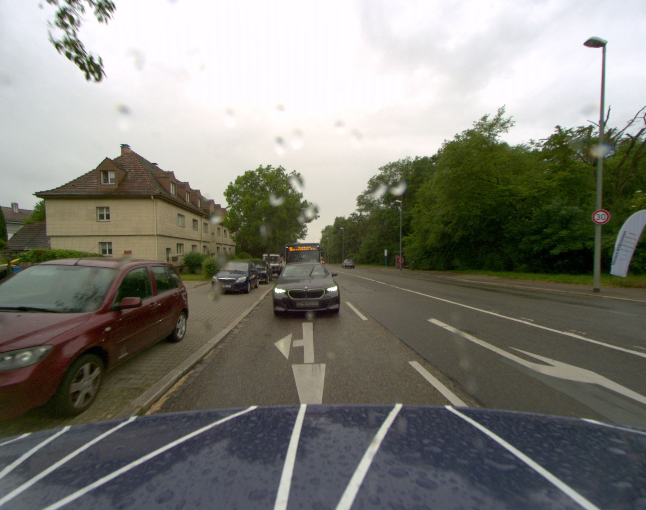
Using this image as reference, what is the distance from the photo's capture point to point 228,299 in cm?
1130

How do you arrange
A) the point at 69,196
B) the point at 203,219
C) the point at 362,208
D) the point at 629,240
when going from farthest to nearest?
the point at 362,208, the point at 203,219, the point at 69,196, the point at 629,240

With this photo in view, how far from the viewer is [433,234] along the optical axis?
107 feet

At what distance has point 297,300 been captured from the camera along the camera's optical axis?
282 inches

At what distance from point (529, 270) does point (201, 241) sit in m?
31.1

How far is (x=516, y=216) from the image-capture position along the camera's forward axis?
23.0m

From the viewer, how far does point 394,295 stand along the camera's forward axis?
41.0 ft

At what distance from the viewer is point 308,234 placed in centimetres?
4976

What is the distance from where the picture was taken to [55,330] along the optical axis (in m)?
2.59

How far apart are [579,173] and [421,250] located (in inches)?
768

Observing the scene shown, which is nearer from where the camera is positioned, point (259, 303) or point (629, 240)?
point (259, 303)

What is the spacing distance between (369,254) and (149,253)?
53.4 metres

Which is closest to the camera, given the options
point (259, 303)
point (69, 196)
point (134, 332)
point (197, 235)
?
point (134, 332)

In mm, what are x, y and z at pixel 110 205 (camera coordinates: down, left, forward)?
(-3723, 15831, 20040)

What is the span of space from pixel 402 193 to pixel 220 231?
111ft

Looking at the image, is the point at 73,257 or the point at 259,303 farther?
the point at 73,257

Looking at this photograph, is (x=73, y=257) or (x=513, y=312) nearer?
(x=513, y=312)

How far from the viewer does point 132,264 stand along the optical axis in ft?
68.3

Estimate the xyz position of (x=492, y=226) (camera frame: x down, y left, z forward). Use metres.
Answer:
(-2.34, -13.78, 24.15)

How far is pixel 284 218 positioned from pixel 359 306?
1253 centimetres

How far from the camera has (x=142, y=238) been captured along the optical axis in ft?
68.7

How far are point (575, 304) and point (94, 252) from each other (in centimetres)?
2778

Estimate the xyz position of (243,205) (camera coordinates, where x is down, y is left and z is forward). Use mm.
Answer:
(-3722, 6031, 21122)
